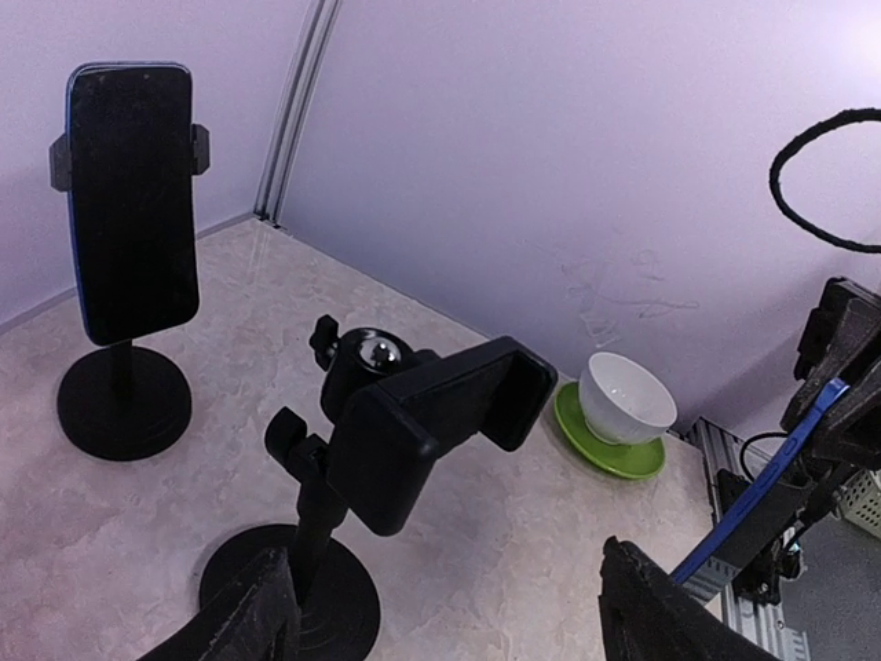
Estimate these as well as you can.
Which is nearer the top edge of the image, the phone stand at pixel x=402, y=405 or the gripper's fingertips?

The phone stand at pixel x=402, y=405

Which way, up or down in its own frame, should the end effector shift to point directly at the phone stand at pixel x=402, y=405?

Up

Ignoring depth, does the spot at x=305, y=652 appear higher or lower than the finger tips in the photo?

Lower

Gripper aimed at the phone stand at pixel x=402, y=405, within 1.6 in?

Yes

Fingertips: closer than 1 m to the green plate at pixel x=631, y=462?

Yes

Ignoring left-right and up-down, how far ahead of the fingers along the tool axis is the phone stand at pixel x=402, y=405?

Approximately 1.2 in

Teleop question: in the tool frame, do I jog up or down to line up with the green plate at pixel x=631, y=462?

Down

